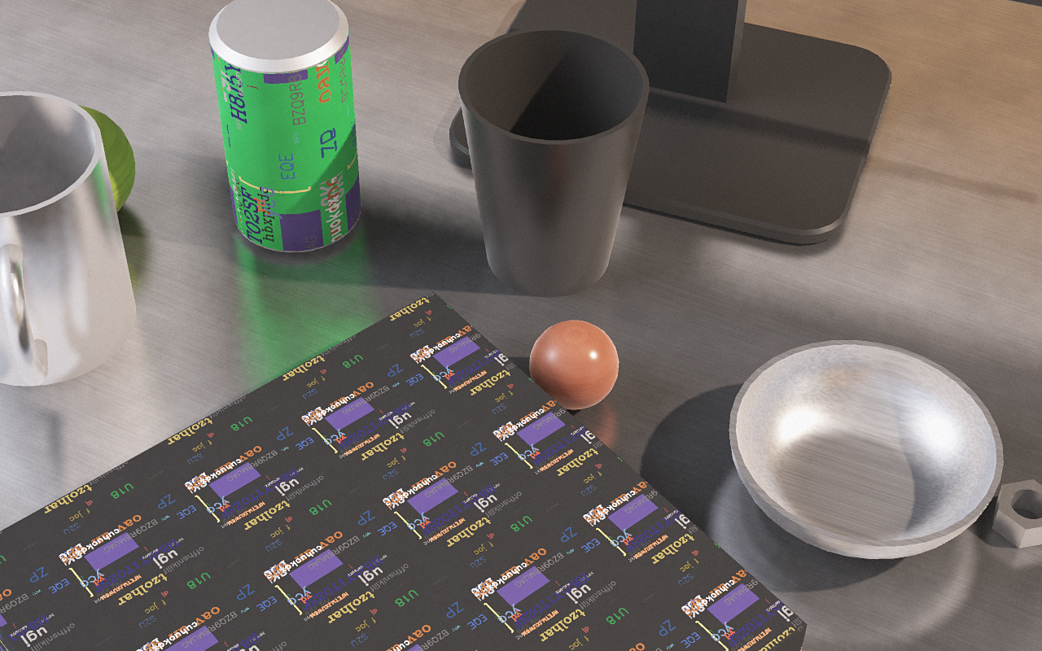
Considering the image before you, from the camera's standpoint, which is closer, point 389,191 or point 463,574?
point 463,574

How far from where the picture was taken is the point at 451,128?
3.119ft

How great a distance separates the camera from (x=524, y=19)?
1.021m

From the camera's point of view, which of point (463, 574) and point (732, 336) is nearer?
point (463, 574)

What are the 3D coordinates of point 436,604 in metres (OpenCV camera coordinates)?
(-0.033, 0.110, 0.691)

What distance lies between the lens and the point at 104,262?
0.807m

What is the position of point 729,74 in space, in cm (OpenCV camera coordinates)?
(11.4, -13.7, 95.5)

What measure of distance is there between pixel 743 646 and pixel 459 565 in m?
0.118

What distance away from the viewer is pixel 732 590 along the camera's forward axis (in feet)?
2.288

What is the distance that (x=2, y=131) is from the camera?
82.4 cm

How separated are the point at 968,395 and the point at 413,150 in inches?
13.16

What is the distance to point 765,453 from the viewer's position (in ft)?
2.593

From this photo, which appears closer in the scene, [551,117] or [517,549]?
[517,549]

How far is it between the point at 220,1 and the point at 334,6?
9.14 inches

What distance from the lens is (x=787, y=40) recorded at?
1010mm

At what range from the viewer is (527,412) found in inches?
30.01

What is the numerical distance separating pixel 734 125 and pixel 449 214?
0.167 m
